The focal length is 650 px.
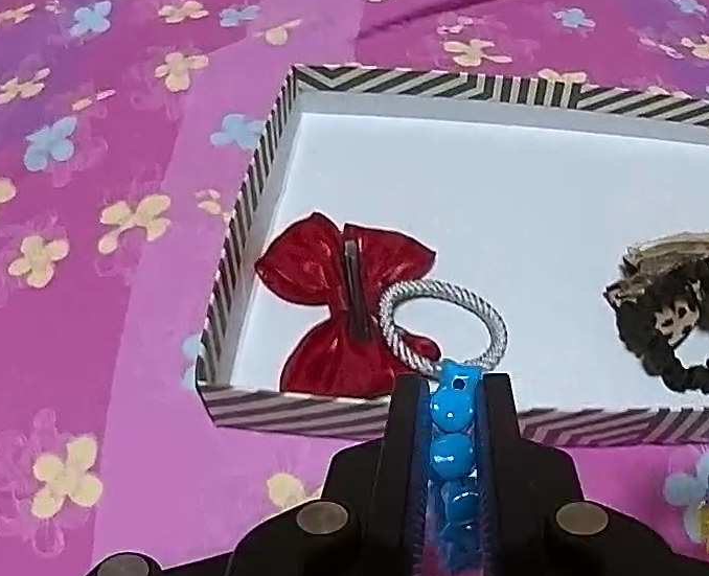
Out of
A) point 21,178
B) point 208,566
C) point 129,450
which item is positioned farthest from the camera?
point 21,178

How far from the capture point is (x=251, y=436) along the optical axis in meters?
0.265

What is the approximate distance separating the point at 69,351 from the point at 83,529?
91 millimetres

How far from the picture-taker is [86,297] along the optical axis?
31.3cm

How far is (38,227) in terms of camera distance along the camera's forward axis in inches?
13.55

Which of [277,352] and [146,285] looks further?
[146,285]

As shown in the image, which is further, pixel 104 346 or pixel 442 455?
pixel 104 346

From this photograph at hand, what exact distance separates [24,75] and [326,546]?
501 millimetres

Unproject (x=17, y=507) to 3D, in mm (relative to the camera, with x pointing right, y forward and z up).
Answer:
(-149, 242, -97)

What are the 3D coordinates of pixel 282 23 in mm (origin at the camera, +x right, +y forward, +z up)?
(-62, 479, 207)

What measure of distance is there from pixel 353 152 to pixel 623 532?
0.325 meters

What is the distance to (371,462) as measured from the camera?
0.326 feet

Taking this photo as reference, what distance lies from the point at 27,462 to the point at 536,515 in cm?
25.0

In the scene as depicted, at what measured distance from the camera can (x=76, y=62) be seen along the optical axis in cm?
46.0

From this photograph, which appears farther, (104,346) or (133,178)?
(133,178)

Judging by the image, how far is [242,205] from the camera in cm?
30.3

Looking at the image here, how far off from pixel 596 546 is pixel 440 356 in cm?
21.4

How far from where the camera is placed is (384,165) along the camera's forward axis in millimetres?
368

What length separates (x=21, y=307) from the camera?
12.17 inches

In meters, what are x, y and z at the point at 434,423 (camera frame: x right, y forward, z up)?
(0.015, 0.118, -0.026)

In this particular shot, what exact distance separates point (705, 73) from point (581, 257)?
0.860ft

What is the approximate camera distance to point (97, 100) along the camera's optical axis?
0.421 meters

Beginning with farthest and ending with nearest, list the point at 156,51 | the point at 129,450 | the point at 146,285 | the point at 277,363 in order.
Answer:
the point at 156,51 → the point at 146,285 → the point at 277,363 → the point at 129,450
